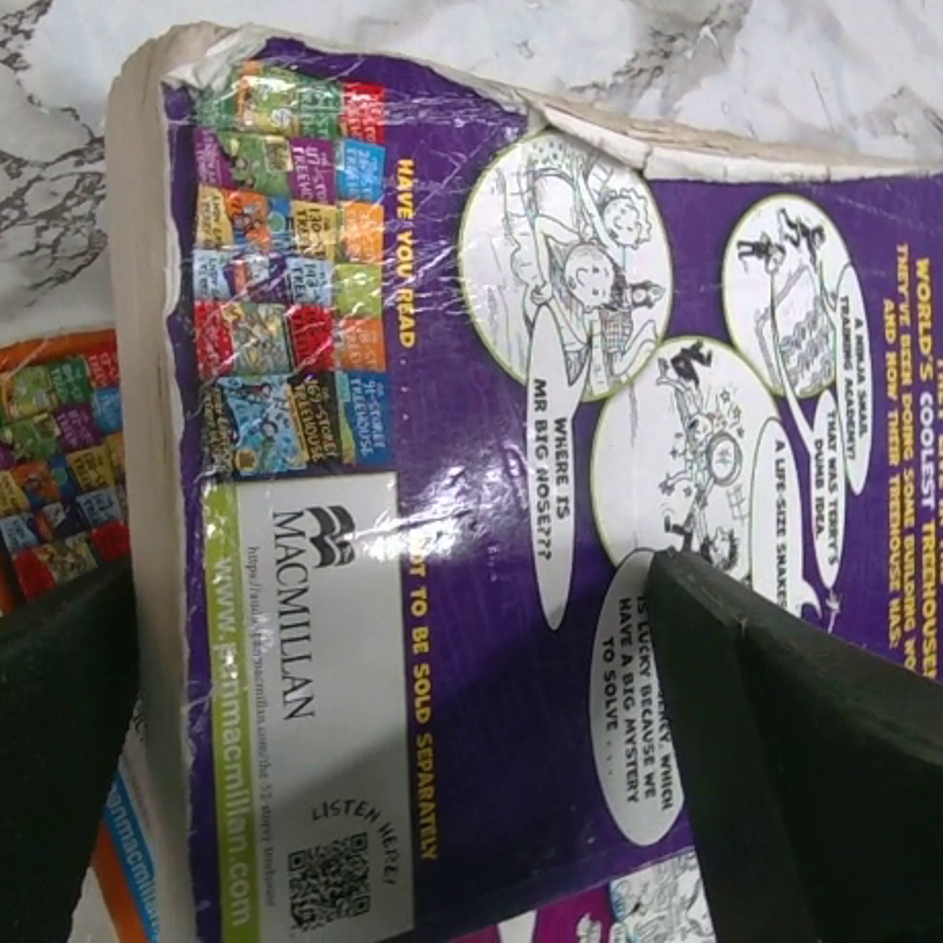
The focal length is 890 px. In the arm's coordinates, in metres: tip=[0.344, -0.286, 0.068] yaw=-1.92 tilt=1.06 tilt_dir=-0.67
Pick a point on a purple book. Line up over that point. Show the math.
Purple book: at (685, 339)
Where the gripper would land: (399, 572)
Gap right in the image ≈ 0.041 m
Gap up in the image ≈ 0.039 m
Image right, in the arm's axes = (cos(yaw), sin(yaw)) = (cos(-1.92), sin(-1.92)) = (-0.342, -0.940)
Image up, in the arm's axes = (-sin(yaw), cos(yaw)) = (0.940, -0.342)
Move = gap right * image right + gap up * image up = 0.041 * (-0.342, -0.940) + 0.039 * (0.940, -0.342) = (0.023, -0.052) m
New position = tip + move = (0.344, -0.286) + (0.023, -0.052) = (0.367, -0.338) m
Length of the move = sqrt(0.023^2 + (-0.052)^2) = 0.057 m
Lined up before moving (within 0.02 m)? 0.057 >= 0.02, so no
